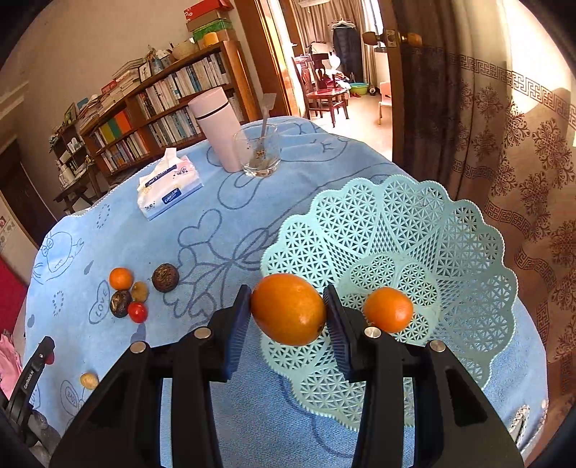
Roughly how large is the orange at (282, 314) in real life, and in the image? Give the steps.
True size ~ 3.5 cm
Opposite edges: (266, 335), (309, 283)
Apparent size = sqrt((309 - 266)**2 + (335 - 283)**2) = 67 px
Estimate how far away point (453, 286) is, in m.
0.157
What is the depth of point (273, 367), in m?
0.129
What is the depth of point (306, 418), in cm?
13.3
